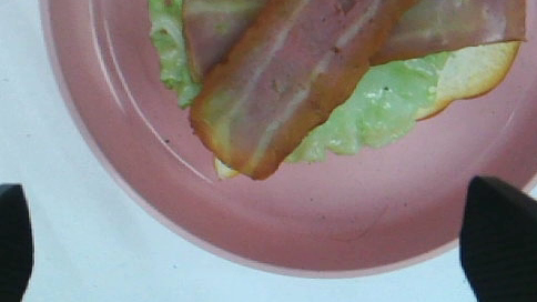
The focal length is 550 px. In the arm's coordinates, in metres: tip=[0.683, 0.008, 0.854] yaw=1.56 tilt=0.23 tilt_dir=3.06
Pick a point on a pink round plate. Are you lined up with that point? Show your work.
Pink round plate: at (377, 210)
Spot straight below the gripper: (238, 130)
Gap right in the picture ≈ 0.061 m
Gap up in the picture ≈ -0.039 m
Picture right, in the arm's axes = (cos(yaw), sin(yaw)) = (cos(1.56), sin(1.56)) = (0.011, 1.000)
Picture up, in the arm's axes = (-sin(yaw), cos(yaw)) = (-1.000, 0.011)
Move = gap right × picture right + gap up × picture up = 0.061 × (0.011, 1.000) + (-0.039) × (-1.000, 0.011) = (0.040, 0.061) m
Goal = tip + move = (0.683, 0.008) + (0.040, 0.061) = (0.723, 0.069) m
Length of the move = √(0.040² + 0.061²) = 0.073 m
Lined up (within 0.02 m)? 0.073 ≥ 0.02, so no
